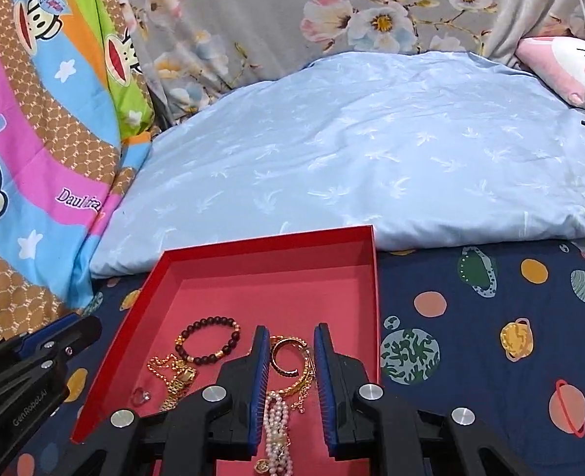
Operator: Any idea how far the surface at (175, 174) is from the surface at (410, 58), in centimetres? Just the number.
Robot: 76.8
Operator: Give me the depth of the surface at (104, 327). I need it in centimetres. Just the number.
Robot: 34.1
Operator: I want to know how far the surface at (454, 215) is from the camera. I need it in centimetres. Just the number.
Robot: 27.5
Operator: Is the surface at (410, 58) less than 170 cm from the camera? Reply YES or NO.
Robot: YES
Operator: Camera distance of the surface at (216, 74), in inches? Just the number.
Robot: 37.3
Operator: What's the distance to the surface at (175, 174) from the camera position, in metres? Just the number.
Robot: 0.549
